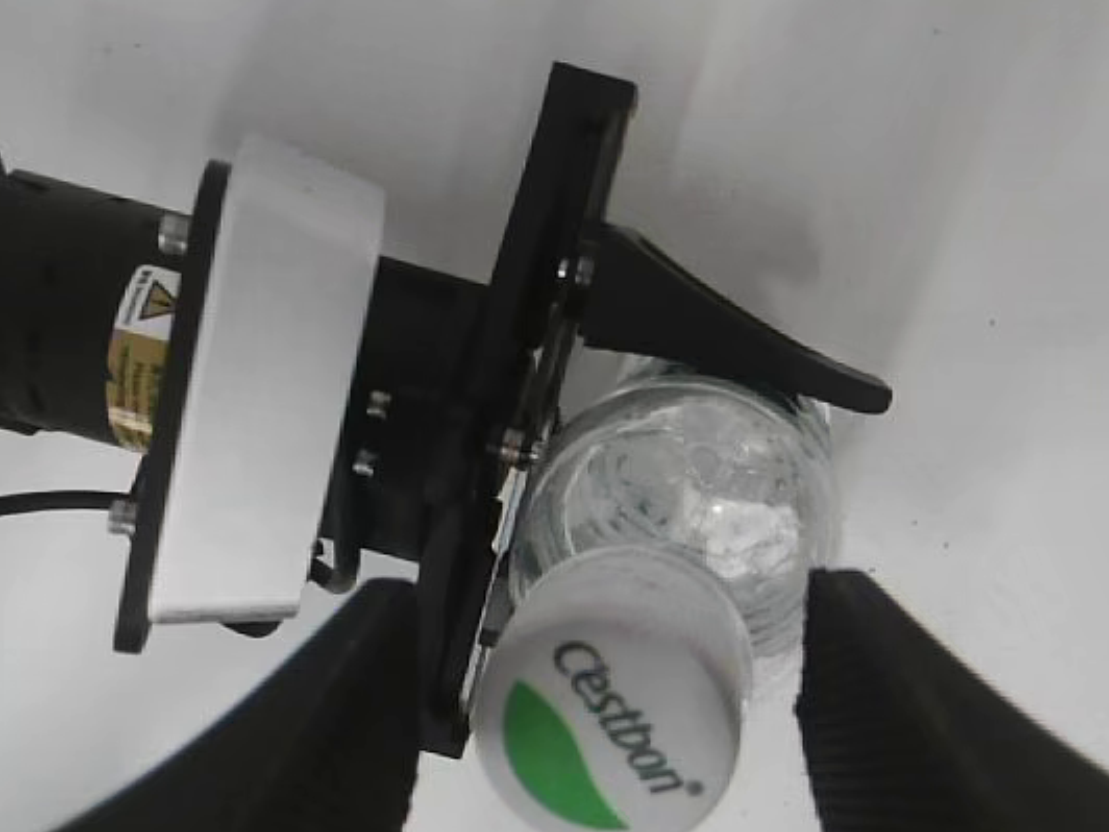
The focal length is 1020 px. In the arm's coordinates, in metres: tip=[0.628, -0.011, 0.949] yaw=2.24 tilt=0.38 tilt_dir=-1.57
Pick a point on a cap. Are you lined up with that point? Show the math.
Cap: pixel (611, 726)
Where the gripper would land: (612, 649)
Offset right in the image ≈ 0.012 m
Offset up in the image ≈ 0.010 m, ignoring height (the point only appears below the landing spot because of the viewpoint)
Image right, in the arm's axes = (cos(yaw), sin(yaw)) = (cos(2.24), sin(2.24)) = (-0.620, 0.784)
Image up, in the arm's axes = (-sin(yaw), cos(yaw)) = (-0.784, -0.620)
Move = offset right × image right + offset up × image up = 0.012 × (-0.620, 0.784) + 0.010 × (-0.784, -0.620) = (-0.015, 0.003) m
Goal = tip + move = (0.628, -0.011) + (-0.015, 0.003) = (0.613, -0.008) m
Length of the move = √((-0.015)² + 0.003²) = 0.015 m
Lined up (within 0.02 m)? 0.015 < 0.02, so yes
